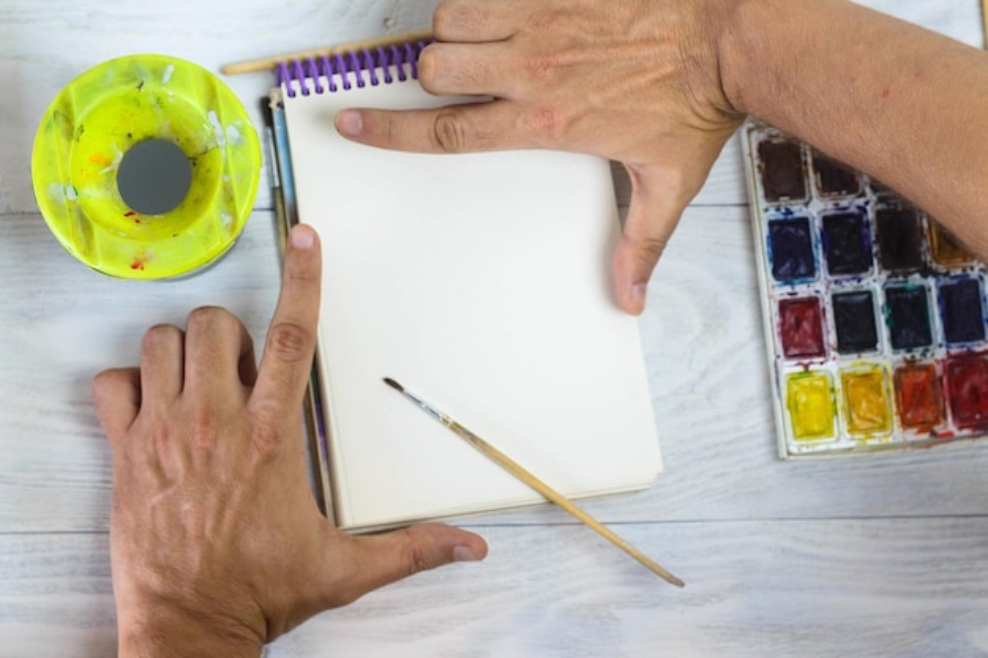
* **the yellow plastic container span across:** 3.8 inches
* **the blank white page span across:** 5.6 inches
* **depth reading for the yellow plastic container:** 25.7 inches
